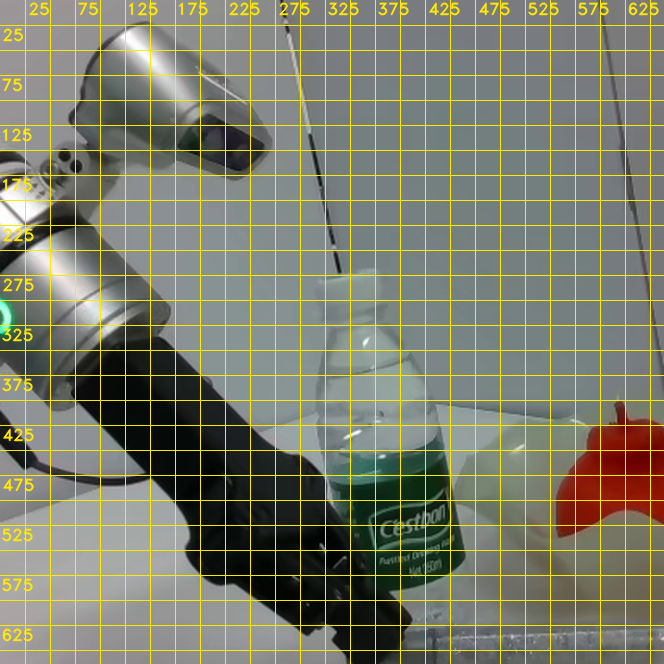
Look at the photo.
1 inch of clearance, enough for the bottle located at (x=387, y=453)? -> no
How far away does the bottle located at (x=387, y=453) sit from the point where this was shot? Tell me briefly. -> Roughly 18 inches from the viewpoint.
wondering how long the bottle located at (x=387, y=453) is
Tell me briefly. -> I'd guess 6 inches.
